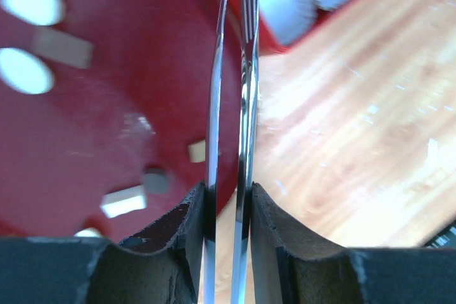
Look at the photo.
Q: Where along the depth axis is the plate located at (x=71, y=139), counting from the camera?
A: 0.245 m
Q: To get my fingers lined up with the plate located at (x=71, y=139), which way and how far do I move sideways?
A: left by 0.142 m
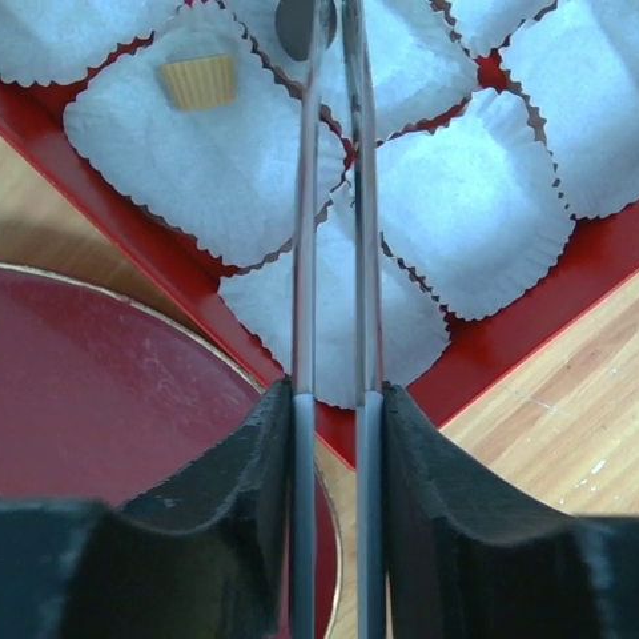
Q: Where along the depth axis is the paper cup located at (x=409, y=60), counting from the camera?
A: 0.211 m
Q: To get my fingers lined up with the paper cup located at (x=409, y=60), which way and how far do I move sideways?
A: right by 0.025 m
